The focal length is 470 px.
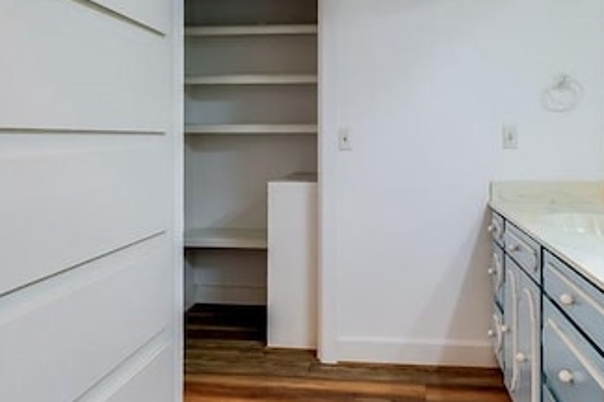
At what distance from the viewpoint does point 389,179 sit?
241 cm

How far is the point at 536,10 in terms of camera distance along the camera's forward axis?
217cm

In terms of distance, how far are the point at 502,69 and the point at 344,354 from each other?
167 centimetres

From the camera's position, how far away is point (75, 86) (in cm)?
101

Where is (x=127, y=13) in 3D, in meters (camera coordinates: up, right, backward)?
(0.47, -0.43, -1.18)

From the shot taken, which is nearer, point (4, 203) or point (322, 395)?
point (4, 203)

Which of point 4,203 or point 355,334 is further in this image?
point 355,334

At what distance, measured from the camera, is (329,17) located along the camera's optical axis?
2319 mm

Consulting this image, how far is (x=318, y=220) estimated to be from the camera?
2531 millimetres

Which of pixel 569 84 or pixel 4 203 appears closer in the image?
pixel 4 203

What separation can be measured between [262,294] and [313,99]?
141 cm

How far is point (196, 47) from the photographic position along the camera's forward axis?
319 centimetres

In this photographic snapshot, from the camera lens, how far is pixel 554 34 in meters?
2.18

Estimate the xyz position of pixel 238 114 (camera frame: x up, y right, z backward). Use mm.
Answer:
(610, -417, -3222)

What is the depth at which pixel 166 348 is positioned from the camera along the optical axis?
150cm

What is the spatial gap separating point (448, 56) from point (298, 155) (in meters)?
1.26

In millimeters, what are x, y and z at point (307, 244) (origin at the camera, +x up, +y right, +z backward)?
(-216, 44, -2593)

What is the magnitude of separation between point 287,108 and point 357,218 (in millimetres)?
1065

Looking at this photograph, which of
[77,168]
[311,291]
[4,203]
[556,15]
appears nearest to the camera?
[4,203]

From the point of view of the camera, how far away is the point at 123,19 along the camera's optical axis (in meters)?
1.17

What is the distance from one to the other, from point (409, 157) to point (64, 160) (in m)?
1.73

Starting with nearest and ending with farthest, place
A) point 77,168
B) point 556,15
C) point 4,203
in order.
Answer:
1. point 4,203
2. point 77,168
3. point 556,15

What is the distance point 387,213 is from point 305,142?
95cm
